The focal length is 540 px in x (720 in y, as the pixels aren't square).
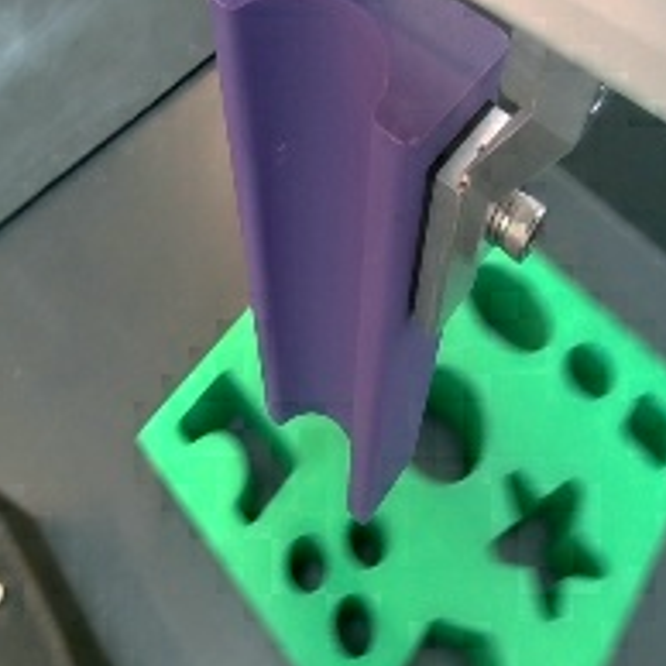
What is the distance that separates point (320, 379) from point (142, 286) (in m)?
0.222

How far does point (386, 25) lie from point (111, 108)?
0.388 meters

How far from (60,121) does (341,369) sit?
33.7 centimetres

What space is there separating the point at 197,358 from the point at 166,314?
0.122 feet

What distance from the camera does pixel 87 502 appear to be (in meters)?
0.329

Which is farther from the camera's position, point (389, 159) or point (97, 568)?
point (97, 568)

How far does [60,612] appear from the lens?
0.879 feet

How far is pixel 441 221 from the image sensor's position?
112 millimetres

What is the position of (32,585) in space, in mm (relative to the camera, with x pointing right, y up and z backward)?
(-148, -93, -258)

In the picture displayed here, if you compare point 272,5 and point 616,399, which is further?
point 616,399

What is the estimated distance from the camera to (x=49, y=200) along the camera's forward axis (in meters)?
0.418

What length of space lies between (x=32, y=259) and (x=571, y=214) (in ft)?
1.353

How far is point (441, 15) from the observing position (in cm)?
11.6

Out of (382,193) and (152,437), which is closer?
(382,193)

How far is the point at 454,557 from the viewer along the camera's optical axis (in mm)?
272

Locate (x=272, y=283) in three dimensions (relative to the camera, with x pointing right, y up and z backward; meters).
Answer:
(-0.020, 0.013, -0.181)

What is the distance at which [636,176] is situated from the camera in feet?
1.305

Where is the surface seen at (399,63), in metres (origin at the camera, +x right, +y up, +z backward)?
(0.014, 0.042, -0.111)

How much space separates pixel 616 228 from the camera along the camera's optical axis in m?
0.410

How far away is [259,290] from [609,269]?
31.3cm

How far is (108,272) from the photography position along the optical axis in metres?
0.393

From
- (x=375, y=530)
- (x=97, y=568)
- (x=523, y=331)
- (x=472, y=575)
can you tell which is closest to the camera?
(x=472, y=575)

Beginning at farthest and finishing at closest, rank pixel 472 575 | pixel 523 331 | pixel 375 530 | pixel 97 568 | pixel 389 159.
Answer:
pixel 523 331
pixel 97 568
pixel 375 530
pixel 472 575
pixel 389 159
